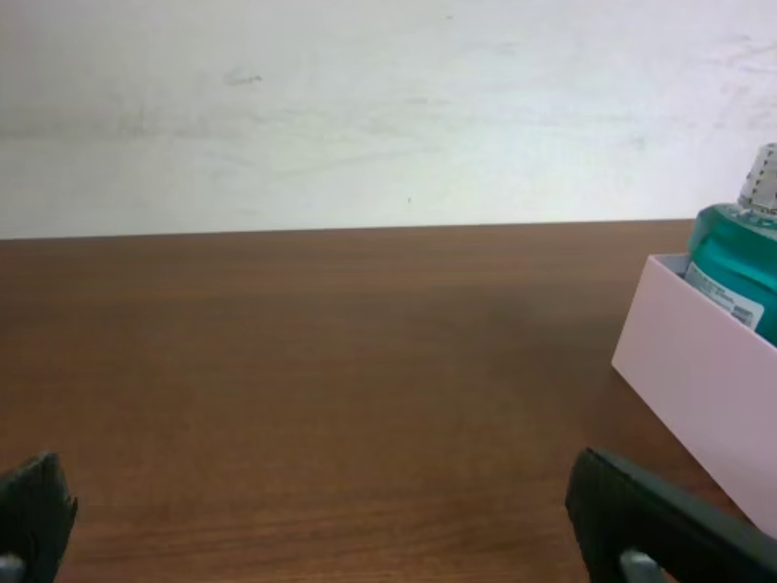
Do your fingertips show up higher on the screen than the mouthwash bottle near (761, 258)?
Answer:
no
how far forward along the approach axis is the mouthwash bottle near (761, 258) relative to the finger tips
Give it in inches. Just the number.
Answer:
7.6
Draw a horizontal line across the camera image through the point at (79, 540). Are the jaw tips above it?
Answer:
yes
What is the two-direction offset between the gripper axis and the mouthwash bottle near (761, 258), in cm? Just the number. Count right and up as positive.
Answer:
(23.9, -3.6)
